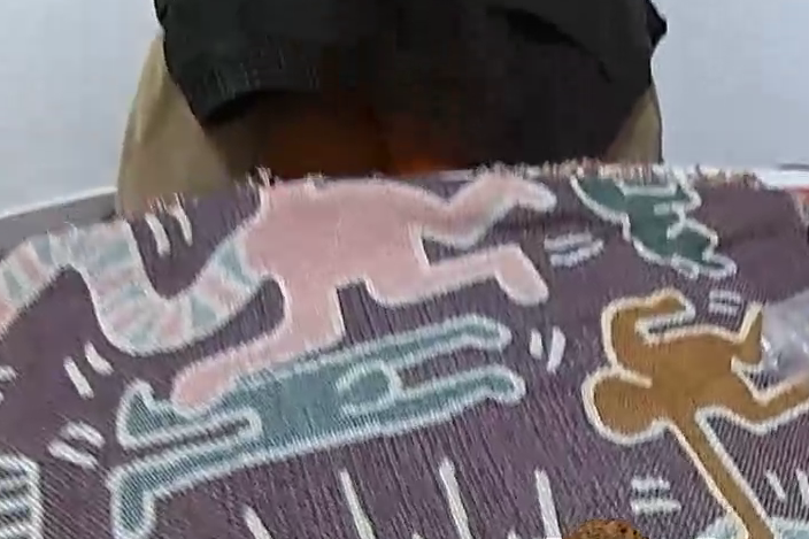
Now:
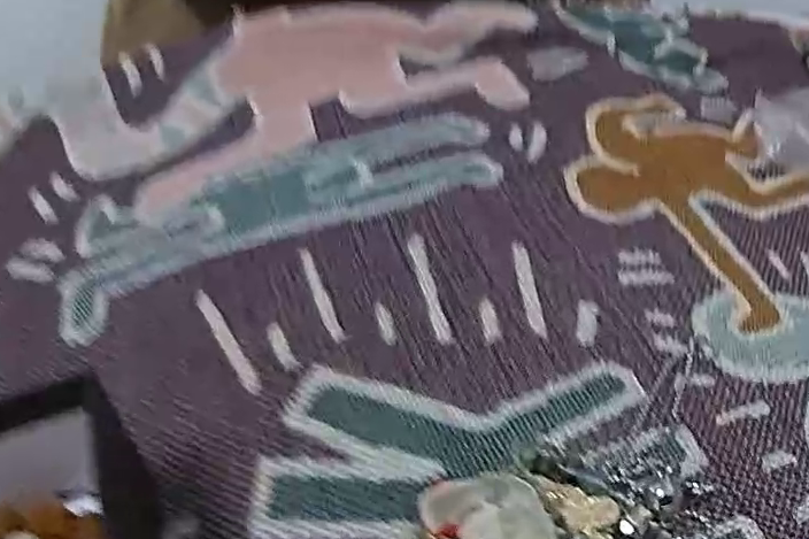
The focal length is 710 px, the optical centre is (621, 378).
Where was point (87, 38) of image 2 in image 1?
[100, 104]
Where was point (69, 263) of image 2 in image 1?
[112, 453]
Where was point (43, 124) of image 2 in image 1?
[71, 277]
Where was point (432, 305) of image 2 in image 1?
[463, 534]
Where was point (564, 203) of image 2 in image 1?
[582, 424]
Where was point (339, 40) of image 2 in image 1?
[364, 218]
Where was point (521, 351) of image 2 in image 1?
out of view
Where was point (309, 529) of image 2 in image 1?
out of view
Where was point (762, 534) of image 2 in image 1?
out of view
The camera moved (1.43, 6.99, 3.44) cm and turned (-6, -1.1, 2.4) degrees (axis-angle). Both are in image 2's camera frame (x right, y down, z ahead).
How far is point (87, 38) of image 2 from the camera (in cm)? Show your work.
Same point in image 1: (100, 104)
Lens distortion: too large to triangulate
Depth by eye ≈ 111.4 cm
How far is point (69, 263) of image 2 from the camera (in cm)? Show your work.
Same point in image 1: (112, 453)
Lens distortion: too large to triangulate
Depth by eye ≈ 24.9 cm
